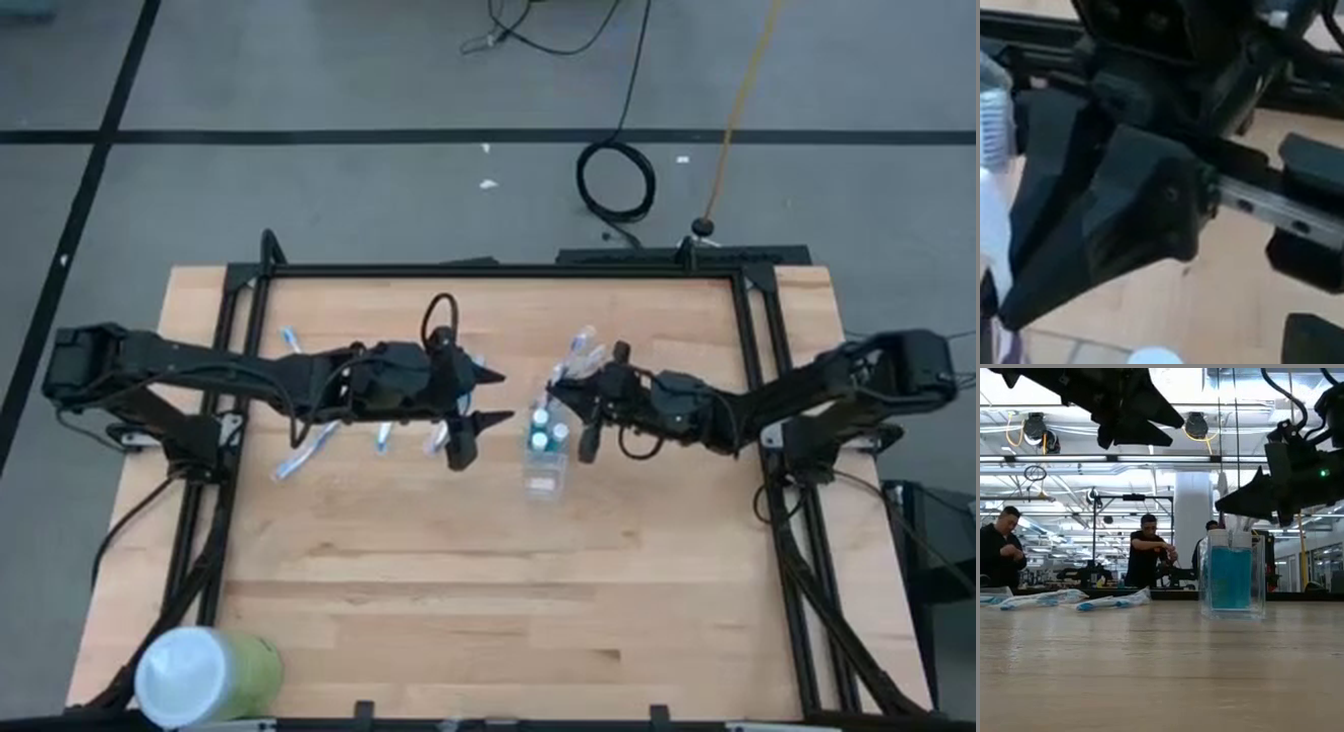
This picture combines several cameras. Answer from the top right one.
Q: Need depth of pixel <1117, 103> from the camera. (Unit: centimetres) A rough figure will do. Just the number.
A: 24
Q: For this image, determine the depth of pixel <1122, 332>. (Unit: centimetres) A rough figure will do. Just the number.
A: 37
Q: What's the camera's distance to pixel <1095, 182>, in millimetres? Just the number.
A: 225
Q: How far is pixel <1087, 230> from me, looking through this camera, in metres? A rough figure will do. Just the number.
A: 0.22
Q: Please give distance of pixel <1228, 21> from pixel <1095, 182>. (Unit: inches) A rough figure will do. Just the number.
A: 3
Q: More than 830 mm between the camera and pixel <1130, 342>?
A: no
